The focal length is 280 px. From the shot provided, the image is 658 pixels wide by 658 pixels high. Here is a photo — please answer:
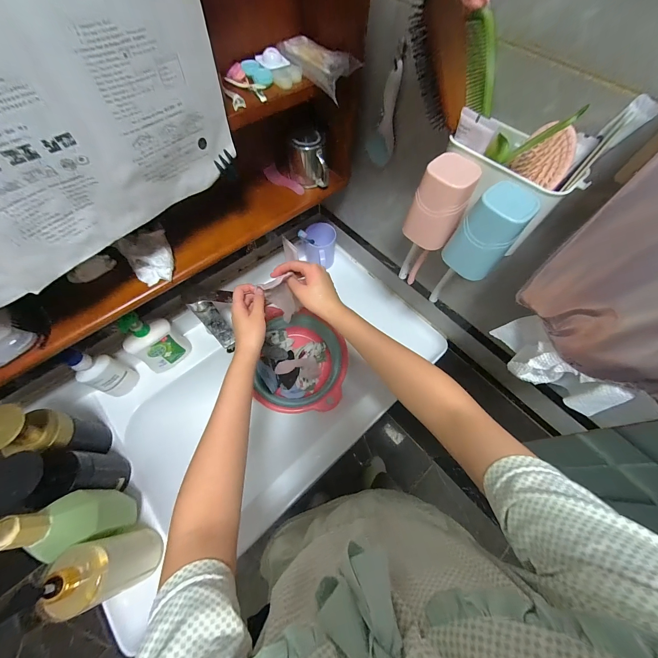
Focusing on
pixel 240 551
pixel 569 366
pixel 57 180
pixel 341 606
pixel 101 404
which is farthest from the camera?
pixel 101 404

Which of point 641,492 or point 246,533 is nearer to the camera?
point 246,533

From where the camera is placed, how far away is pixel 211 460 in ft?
1.079

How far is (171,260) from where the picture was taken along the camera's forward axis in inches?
18.08

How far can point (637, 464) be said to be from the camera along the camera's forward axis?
673mm

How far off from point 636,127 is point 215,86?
0.439 m

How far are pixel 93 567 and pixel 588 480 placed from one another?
1.139m

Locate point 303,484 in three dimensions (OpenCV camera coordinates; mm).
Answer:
(-52, 318, 578)

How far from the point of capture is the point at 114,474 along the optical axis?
0.532 m

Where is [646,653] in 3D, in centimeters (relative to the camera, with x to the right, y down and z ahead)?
(15.5, 15.9, 13.8)

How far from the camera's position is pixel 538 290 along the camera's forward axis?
0.326m

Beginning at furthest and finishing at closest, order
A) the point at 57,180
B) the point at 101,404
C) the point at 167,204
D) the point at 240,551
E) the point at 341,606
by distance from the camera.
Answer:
the point at 101,404
the point at 240,551
the point at 167,204
the point at 57,180
the point at 341,606

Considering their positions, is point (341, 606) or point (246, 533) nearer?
point (341, 606)

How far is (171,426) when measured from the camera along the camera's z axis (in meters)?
0.684

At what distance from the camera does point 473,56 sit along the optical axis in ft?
1.028

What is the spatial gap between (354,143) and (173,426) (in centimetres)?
74.0

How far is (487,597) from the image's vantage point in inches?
7.77

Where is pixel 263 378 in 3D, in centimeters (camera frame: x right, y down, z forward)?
(-17.2, 12.8, 73.7)

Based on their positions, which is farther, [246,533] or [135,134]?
[246,533]

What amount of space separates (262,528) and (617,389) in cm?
58.2

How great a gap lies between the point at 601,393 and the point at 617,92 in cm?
31.9

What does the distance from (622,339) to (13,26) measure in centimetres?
56.7

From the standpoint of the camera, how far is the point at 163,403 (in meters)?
0.675
